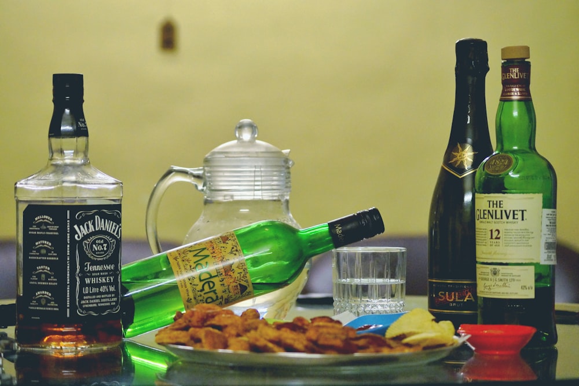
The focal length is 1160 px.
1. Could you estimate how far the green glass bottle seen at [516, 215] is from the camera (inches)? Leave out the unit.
44.4
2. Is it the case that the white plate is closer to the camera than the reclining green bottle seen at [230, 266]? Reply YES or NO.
YES
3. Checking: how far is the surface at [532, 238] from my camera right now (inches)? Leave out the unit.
44.6
